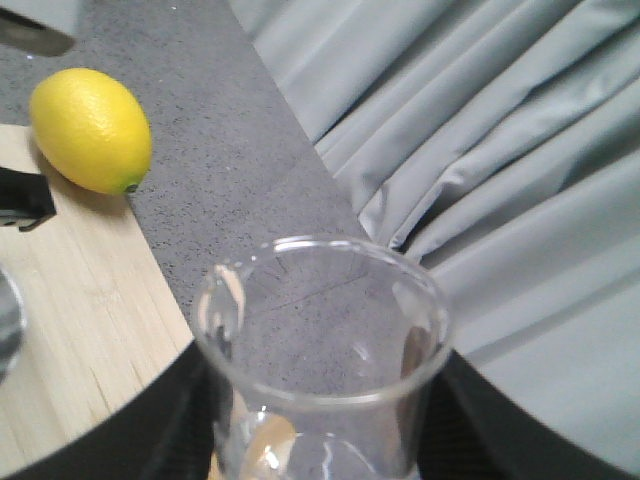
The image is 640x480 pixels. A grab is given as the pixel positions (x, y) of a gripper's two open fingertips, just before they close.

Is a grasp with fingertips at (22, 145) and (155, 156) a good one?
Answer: Yes

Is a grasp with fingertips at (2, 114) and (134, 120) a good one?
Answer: Yes

